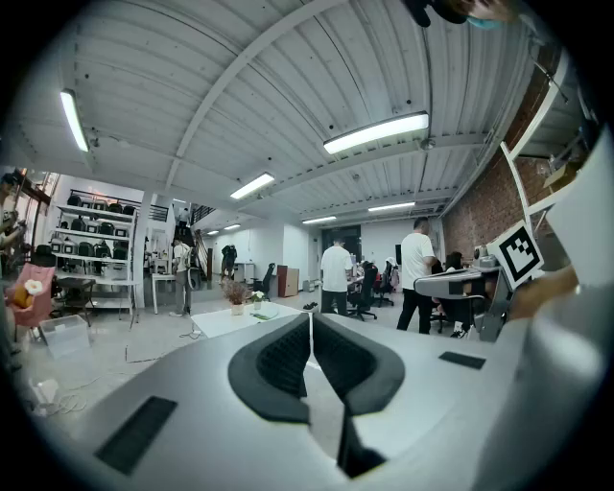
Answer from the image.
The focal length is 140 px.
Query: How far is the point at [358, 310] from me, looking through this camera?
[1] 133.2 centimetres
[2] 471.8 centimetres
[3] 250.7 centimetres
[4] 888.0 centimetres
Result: 3
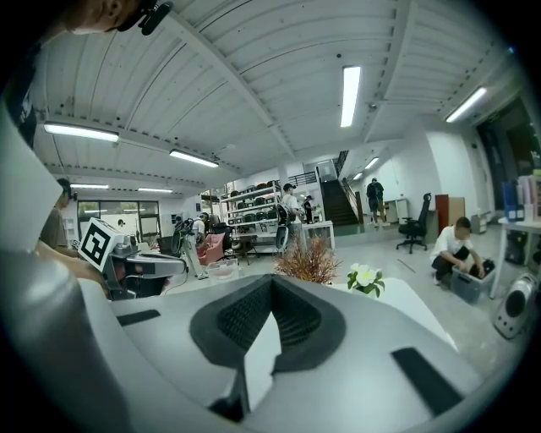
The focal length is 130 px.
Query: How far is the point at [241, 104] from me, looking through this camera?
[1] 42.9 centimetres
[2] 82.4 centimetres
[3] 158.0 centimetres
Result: 3
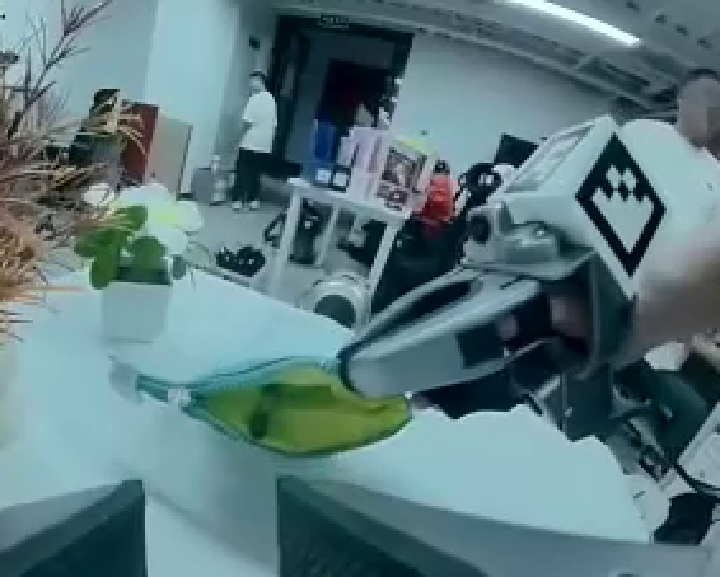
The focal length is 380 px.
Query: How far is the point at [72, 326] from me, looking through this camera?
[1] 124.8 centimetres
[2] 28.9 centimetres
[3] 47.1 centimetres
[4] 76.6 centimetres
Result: 2
